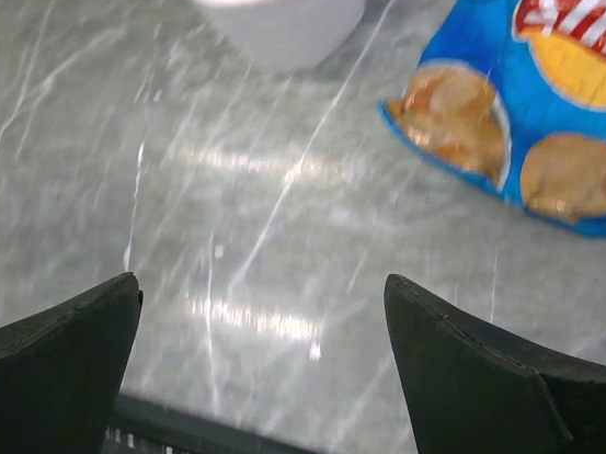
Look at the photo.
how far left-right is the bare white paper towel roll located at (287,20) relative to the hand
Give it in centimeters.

Right: 1.1 cm

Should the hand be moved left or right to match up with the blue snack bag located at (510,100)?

Right

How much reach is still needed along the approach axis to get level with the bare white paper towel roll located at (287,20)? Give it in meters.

Approx. 0.178 m

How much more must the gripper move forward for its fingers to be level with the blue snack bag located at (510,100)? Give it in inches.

Approx. 5.6 in

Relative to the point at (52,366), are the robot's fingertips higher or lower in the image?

Higher

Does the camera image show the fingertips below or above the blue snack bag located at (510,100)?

Below

